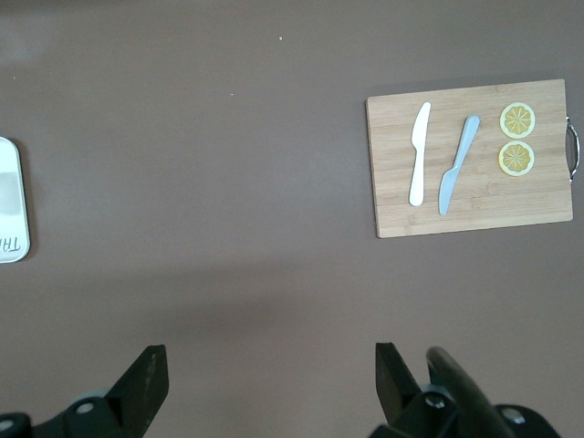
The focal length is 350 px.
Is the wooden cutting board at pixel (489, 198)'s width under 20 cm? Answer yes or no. no
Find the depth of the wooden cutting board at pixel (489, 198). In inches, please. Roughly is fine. roughly 23 in
